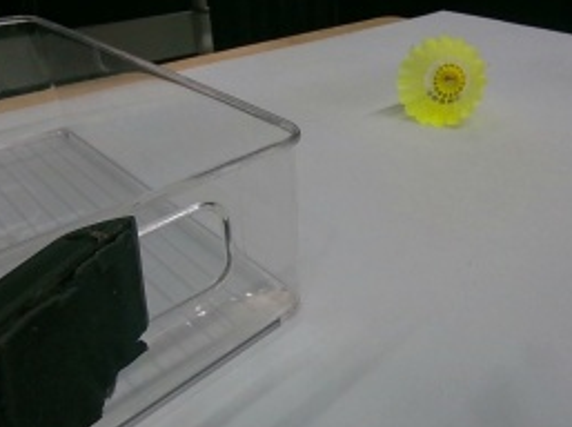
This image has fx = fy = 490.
Looking at the yellow plastic shuttlecock, how wide is it (cm)?
6.3
